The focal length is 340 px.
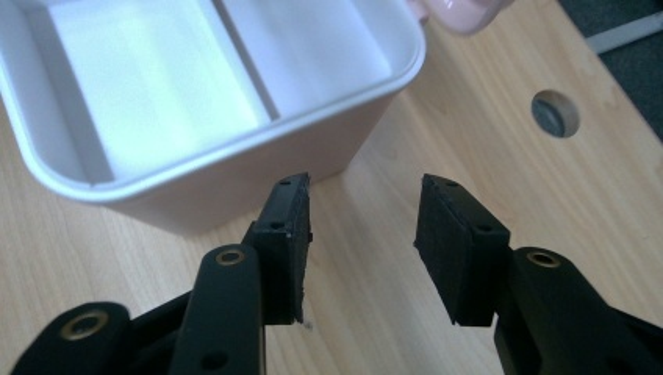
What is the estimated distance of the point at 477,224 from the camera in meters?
0.075

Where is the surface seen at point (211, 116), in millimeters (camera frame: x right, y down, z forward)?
(-53, -32, 151)

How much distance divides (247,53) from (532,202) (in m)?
0.257

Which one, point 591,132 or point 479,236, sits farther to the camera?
point 591,132

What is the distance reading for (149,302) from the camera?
22.0cm

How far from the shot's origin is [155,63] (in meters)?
0.153

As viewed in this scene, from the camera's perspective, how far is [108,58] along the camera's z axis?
149 mm

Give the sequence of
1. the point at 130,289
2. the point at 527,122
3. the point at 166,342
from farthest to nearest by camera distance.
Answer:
1. the point at 527,122
2. the point at 130,289
3. the point at 166,342

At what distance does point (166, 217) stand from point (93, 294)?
108 mm

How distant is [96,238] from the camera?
0.741 feet

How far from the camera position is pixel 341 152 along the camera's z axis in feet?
0.665

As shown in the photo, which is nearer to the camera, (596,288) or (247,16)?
(247,16)

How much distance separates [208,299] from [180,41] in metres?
0.141

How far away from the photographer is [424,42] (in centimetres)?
15.1

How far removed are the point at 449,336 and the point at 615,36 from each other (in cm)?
146.6

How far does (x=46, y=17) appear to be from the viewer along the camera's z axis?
146mm

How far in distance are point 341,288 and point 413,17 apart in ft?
0.578

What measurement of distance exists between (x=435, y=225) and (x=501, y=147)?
0.241m

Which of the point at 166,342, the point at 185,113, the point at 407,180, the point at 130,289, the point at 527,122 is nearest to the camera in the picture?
the point at 166,342

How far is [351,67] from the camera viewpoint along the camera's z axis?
17.0 centimetres

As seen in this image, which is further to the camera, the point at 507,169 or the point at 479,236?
the point at 507,169

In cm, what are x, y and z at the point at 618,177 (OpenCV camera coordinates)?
(26.3, -0.9, 30.8)

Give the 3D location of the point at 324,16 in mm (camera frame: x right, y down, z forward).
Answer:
(-3, -89, 176)
